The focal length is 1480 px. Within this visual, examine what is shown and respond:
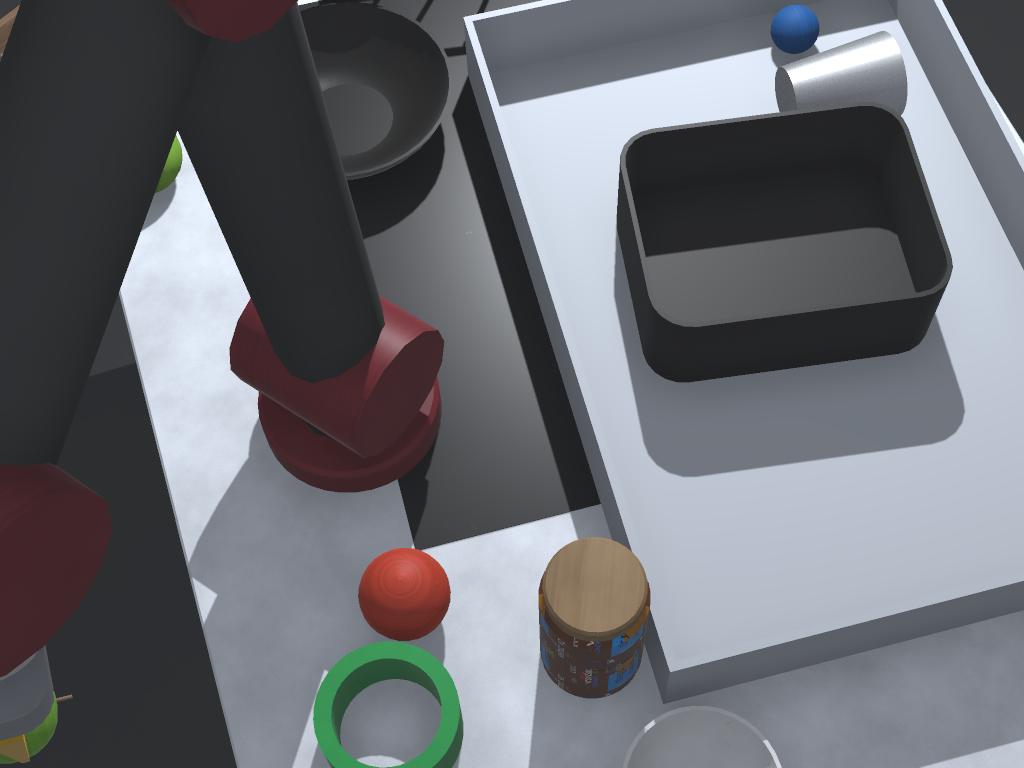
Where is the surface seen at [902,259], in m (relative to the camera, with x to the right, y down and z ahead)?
(0.323, -0.103, 1.226)

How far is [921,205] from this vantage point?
45.98 inches

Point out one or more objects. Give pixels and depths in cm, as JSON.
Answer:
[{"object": "ball", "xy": [795, 29], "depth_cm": 130.3}]

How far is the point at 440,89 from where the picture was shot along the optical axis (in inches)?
50.83

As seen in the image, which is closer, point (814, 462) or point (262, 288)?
point (262, 288)

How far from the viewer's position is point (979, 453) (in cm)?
114.4

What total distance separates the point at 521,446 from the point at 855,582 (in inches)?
10.76

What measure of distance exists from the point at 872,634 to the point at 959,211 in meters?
0.405

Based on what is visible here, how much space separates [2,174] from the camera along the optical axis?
0.647 m

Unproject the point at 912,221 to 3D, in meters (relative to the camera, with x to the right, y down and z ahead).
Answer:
(0.323, -0.131, 1.195)

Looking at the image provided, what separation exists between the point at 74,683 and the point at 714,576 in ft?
4.062

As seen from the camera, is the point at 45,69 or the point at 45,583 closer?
the point at 45,69

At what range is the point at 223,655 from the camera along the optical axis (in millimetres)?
1087

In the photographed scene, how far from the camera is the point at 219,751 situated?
6.543 ft

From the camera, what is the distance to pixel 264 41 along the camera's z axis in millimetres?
729

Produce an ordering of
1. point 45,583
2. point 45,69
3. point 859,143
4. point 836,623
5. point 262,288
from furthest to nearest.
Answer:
point 859,143 > point 836,623 > point 262,288 > point 45,583 > point 45,69

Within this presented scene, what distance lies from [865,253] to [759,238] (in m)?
0.088

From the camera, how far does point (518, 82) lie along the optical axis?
1.331 meters
